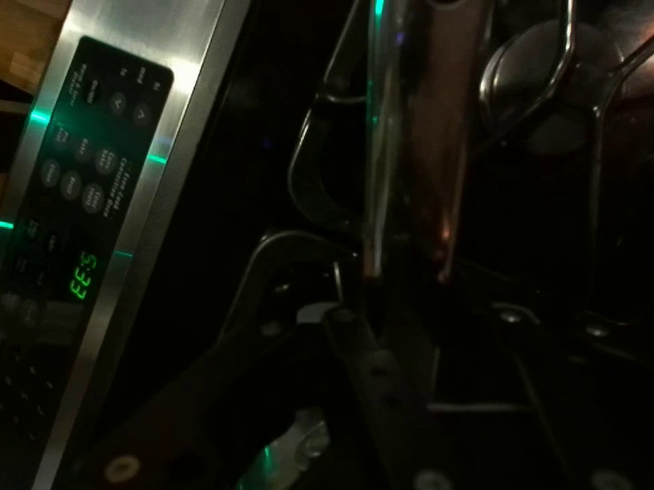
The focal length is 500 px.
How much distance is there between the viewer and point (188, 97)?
0.279 m

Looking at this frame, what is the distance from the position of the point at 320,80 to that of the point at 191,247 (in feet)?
0.397

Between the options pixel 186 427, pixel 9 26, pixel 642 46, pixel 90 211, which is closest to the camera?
pixel 186 427

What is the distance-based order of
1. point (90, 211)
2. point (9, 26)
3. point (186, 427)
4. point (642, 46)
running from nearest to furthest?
1. point (186, 427)
2. point (642, 46)
3. point (90, 211)
4. point (9, 26)

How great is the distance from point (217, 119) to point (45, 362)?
197 millimetres

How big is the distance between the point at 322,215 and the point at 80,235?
160mm

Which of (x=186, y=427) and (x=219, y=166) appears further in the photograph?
(x=219, y=166)

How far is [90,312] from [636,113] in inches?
12.89

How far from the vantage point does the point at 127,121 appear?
29.5cm

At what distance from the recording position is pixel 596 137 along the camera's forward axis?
25.8 centimetres

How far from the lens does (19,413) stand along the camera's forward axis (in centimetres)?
32.9

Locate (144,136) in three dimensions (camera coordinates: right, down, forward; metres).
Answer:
(-0.108, -0.064, 0.290)

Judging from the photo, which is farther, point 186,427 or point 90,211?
point 90,211

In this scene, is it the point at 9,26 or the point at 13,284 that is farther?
the point at 9,26

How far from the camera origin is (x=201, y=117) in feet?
0.913

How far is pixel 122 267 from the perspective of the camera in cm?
29.7

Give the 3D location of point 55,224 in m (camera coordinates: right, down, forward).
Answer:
(-0.177, -0.013, 0.318)

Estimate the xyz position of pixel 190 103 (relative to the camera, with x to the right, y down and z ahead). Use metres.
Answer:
(-0.077, -0.080, 0.280)

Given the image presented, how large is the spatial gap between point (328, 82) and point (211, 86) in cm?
6.8

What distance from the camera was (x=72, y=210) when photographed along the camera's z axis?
1.026ft

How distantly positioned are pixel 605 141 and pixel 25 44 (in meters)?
1.267

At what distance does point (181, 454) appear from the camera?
7.9 centimetres

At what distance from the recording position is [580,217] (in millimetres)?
270
